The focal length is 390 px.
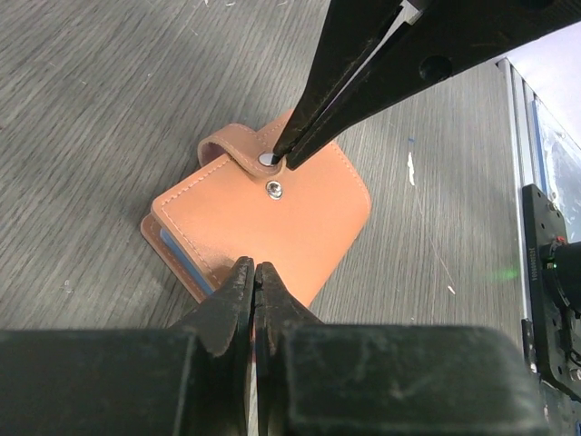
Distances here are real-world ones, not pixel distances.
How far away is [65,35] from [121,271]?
0.101 m

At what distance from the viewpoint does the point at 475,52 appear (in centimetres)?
9.7

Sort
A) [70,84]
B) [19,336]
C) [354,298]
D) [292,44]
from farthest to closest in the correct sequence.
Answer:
[292,44] → [354,298] → [70,84] → [19,336]

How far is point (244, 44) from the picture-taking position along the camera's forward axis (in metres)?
0.224

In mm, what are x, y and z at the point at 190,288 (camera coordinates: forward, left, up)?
(151, 39, -28)

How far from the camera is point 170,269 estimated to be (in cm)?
15.3

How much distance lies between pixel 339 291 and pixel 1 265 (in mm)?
152

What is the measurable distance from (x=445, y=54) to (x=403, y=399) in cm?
9.6

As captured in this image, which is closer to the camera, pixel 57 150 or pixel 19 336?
pixel 19 336

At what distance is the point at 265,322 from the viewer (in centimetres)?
8.4

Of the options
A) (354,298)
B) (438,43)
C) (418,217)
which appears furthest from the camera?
(418,217)

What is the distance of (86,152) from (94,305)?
5.9 centimetres

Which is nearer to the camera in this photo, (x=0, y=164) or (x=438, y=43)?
(x=438, y=43)

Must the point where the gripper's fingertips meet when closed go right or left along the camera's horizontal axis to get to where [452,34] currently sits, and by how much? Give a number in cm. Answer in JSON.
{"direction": "right", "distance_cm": 5.3}

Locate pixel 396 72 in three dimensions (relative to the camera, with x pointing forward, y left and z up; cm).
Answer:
(11.4, -3.0, 4.1)

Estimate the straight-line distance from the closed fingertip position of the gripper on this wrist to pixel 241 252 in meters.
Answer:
0.008

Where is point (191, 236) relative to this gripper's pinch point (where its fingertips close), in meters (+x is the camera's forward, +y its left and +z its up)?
(-0.007, 0.022, 0.012)

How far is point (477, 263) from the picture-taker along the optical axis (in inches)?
12.48

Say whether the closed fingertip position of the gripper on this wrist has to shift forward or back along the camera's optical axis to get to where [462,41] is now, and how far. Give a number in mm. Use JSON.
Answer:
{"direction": "back", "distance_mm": 52}

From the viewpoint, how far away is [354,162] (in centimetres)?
25.6

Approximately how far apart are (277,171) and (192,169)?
0.129ft

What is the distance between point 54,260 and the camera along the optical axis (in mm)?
128

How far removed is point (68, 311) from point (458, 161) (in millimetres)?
327

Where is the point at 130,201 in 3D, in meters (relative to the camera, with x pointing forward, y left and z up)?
(0.152, 0.064, 0.007)

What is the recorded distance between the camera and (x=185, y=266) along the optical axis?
145mm

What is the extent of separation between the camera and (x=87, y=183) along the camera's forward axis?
0.143 metres

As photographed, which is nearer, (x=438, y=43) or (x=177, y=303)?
(x=438, y=43)
